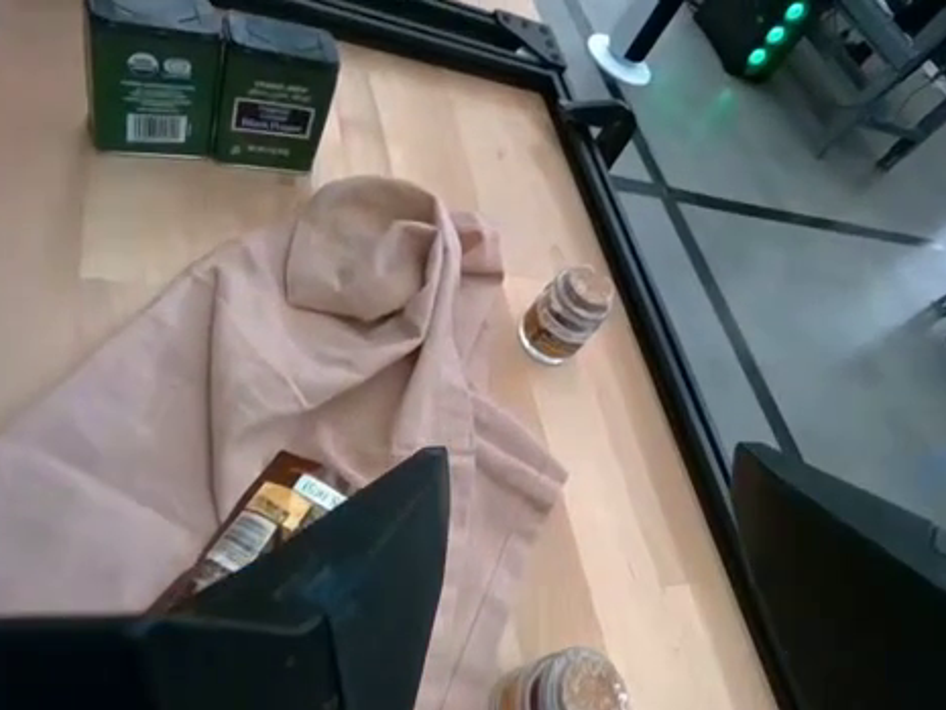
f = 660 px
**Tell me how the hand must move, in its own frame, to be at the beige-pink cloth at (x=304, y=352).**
left by 12.3 centimeters, down by 5.5 centimeters and forward by 21.7 centimeters

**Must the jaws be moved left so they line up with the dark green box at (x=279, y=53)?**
yes

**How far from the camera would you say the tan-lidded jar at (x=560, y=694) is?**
26.0 centimeters

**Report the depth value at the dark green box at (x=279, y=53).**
34.7 centimeters

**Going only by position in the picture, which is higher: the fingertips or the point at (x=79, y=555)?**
the fingertips

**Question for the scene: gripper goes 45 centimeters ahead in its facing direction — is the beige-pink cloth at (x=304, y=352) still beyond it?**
no

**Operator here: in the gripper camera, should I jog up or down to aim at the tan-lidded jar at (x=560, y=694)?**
down

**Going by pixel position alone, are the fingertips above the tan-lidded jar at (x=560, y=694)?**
yes

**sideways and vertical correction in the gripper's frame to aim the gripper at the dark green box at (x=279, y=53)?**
left by 14.2 centimeters and up by 8.7 centimeters

